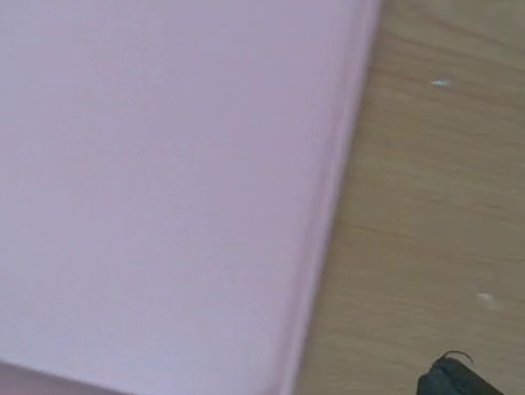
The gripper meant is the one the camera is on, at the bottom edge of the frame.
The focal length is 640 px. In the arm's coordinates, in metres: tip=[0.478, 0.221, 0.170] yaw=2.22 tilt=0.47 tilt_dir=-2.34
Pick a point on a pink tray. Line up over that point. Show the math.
Pink tray: pixel (124, 118)
Where the gripper would land: (239, 255)
Error right in the picture ≈ -0.045 m
Error up in the picture ≈ 0.053 m
Picture right, in the arm's axes = (cos(yaw), sin(yaw)) = (cos(2.22), sin(2.22)) = (-0.605, 0.797)
Picture up, in the arm's axes = (-sin(yaw), cos(yaw)) = (-0.797, -0.605)
Move = error right · picture right + error up · picture up = -0.045 · (-0.605, 0.797) + 0.053 · (-0.797, -0.605) = (-0.015, -0.068) m
New position = tip + move = (0.478, 0.221) + (-0.015, -0.068) = (0.463, 0.153) m
Distance to move = √((-0.015)² + (-0.068)²) = 0.070 m
Lined up before the move (within 0.02 m)? 0.070 ≥ 0.02, so no
